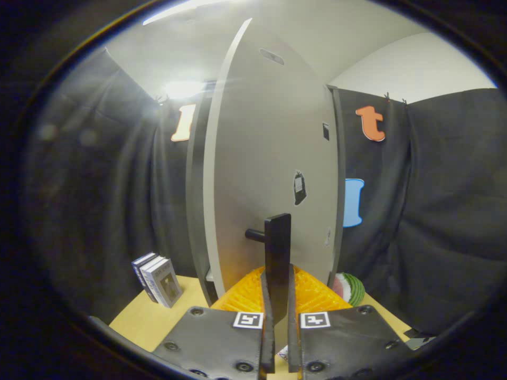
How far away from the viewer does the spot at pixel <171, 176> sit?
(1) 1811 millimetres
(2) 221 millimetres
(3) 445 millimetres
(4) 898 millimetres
4
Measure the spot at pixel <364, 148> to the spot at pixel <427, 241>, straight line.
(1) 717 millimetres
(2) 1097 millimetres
1
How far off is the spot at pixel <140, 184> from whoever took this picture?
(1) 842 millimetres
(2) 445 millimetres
1
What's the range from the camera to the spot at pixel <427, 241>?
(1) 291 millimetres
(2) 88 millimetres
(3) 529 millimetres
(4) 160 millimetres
3
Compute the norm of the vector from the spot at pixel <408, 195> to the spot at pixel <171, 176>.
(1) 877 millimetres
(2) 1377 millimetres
2
